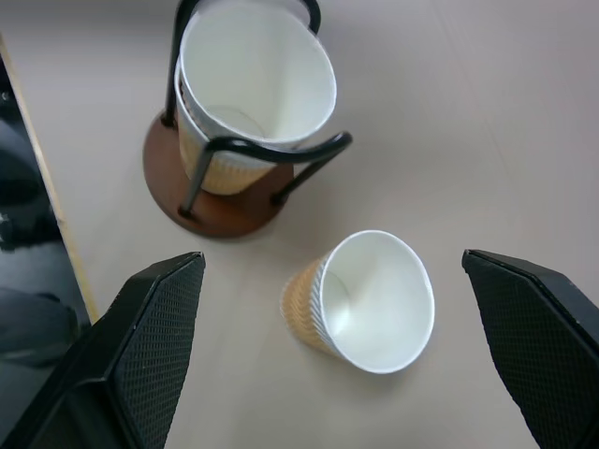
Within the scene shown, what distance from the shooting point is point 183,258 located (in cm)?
9.3

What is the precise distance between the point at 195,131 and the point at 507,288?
0.153m

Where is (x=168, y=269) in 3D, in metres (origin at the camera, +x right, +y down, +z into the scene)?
(-0.028, 0.010, 0.082)

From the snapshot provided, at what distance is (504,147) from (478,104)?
0.184ft

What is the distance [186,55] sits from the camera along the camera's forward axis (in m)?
0.174

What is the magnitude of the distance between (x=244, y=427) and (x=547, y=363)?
221mm

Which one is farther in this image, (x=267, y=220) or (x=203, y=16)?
(x=267, y=220)

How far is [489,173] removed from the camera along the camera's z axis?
0.389m

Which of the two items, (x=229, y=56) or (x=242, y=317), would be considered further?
(x=242, y=317)

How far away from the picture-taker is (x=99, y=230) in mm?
238

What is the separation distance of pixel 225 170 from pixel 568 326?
0.172 m

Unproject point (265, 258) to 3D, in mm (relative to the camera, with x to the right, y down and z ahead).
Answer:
(-22, 25, 275)

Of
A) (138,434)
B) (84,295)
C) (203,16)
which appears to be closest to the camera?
(138,434)

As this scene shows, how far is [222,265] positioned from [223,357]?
0.063 m

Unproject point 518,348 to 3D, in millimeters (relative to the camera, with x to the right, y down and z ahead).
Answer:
(47, 26, 77)

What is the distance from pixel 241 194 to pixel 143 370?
213 millimetres

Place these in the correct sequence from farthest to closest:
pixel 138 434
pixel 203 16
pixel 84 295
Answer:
1. pixel 84 295
2. pixel 203 16
3. pixel 138 434

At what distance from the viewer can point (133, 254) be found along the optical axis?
0.242m

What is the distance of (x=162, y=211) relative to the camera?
0.255 meters

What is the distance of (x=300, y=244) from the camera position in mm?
288

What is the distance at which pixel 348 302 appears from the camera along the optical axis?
0.277 m

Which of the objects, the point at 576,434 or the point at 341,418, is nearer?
the point at 576,434

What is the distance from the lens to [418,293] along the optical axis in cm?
22.5
